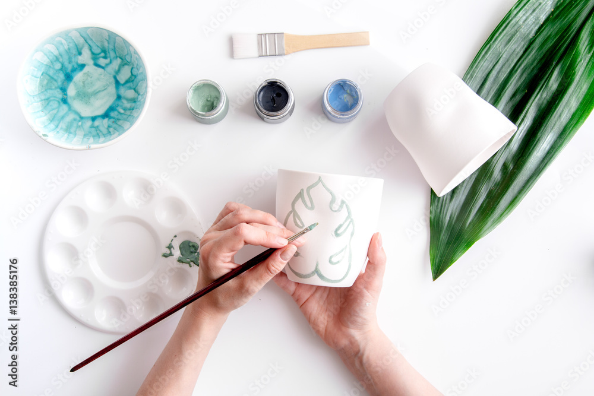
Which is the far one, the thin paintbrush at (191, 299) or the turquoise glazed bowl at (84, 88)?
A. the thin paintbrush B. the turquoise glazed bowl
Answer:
B. the turquoise glazed bowl
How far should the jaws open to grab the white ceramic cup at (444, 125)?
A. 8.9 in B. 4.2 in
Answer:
B. 4.2 in
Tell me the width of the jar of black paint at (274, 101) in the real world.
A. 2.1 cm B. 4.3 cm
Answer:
B. 4.3 cm
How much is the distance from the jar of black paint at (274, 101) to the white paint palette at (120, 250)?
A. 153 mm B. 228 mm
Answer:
B. 228 mm
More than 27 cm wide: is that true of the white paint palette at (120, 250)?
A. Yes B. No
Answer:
B. No
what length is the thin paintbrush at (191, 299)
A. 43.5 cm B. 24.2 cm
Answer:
B. 24.2 cm
